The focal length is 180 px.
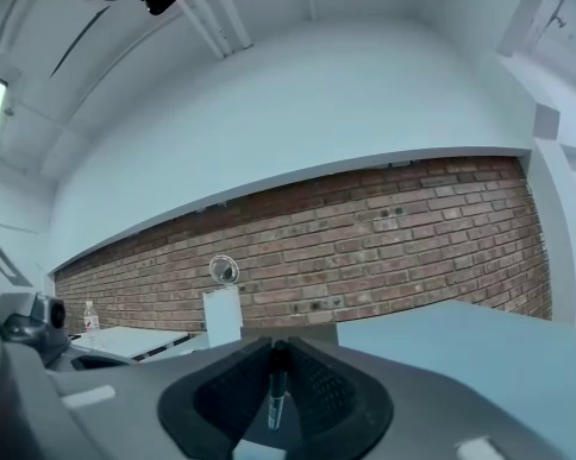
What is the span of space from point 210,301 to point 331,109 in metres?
0.97

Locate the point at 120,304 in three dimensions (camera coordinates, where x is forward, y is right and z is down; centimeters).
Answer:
(94.5, -123.6, 51.9)

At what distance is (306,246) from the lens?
0.78 metres

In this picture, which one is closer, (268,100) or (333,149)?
(333,149)

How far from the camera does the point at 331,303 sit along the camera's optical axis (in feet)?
2.31

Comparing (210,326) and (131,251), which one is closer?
(210,326)

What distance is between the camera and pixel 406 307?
634mm

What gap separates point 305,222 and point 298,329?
60.3 centimetres

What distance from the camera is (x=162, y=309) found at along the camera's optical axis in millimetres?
857

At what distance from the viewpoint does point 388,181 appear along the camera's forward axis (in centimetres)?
77.0

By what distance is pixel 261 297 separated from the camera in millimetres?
767

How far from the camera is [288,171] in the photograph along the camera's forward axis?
0.74 metres

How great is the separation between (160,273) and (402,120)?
151.4 cm

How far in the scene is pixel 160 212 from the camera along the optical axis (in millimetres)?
842

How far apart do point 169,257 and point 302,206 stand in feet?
2.65

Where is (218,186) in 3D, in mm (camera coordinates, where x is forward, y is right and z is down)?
(789, -316, -207)

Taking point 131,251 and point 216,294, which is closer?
point 216,294

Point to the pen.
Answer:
(277,389)
